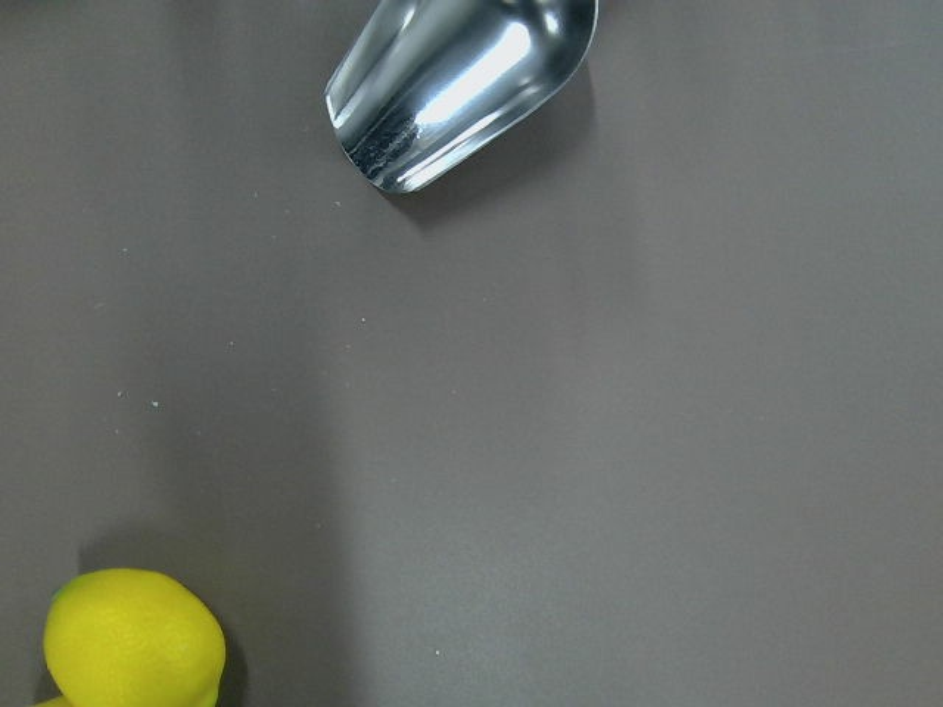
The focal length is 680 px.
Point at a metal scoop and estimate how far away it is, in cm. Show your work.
Pixel: (456, 89)
Opposite edges: (324, 96), (551, 96)
Apparent span = 551 - 324 = 227 px
Real span ≈ 11.3 cm
Depth = focal length × real span / apparent span = 680 × 11.3 / 227 = 33.9 cm
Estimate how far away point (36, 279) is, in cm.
35.6
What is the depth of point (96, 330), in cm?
35.6
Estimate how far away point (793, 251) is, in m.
0.356
